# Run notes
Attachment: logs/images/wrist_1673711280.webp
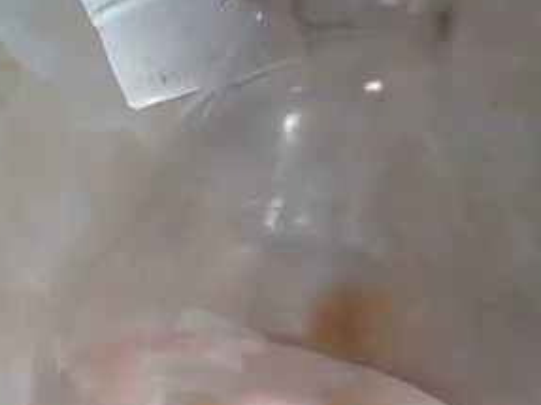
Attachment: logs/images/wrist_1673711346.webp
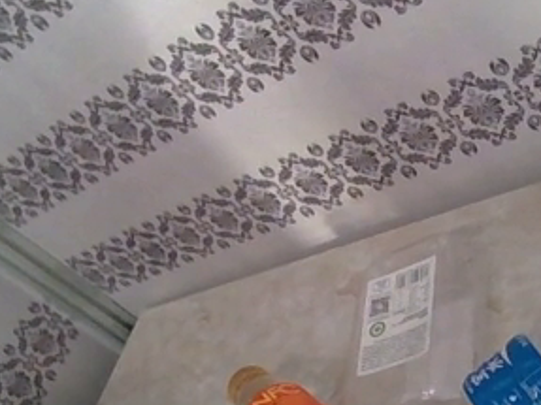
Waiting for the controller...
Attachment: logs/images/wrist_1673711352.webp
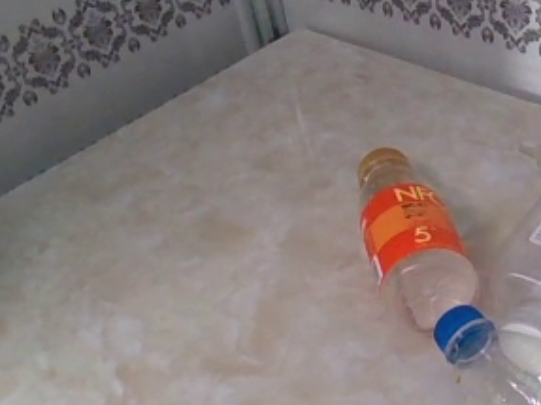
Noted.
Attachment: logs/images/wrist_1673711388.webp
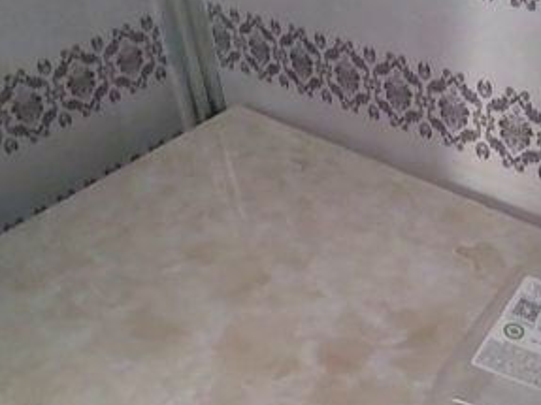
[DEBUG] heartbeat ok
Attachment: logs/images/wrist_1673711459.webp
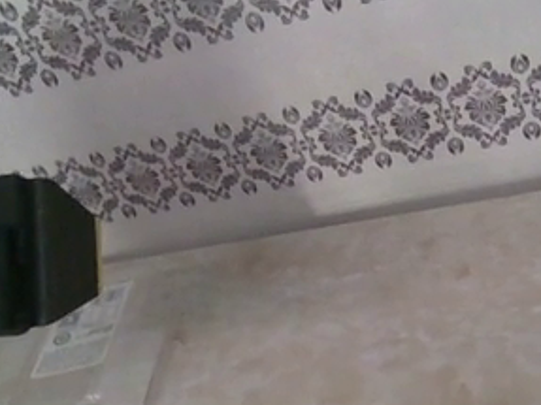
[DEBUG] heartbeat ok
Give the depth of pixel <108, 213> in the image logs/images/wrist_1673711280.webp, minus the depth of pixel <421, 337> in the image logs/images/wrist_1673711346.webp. -317 millimetres
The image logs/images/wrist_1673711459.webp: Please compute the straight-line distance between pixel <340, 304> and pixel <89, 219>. roughly 252 millimetres
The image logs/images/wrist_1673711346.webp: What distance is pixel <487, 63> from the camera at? roughly 529 millimetres
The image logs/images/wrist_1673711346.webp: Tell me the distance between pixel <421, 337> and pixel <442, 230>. roughly 168 millimetres
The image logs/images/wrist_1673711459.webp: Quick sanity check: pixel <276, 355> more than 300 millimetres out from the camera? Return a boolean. true
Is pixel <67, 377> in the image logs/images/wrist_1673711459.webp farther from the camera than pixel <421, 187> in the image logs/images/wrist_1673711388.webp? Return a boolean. false
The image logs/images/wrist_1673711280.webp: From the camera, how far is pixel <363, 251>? roughly 128 millimetres
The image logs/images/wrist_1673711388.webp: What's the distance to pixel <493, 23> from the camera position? roughly 546 millimetres
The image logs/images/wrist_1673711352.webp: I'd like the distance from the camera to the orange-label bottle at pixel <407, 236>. roughly 427 millimetres
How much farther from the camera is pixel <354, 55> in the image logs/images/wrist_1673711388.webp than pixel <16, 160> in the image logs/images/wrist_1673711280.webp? 517 millimetres
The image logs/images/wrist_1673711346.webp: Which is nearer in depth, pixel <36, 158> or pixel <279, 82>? pixel <279, 82>
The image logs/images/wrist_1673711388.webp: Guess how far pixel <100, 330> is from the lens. roughly 571 millimetres
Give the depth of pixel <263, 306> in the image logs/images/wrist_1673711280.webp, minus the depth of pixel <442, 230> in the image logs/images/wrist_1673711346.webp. -482 millimetres
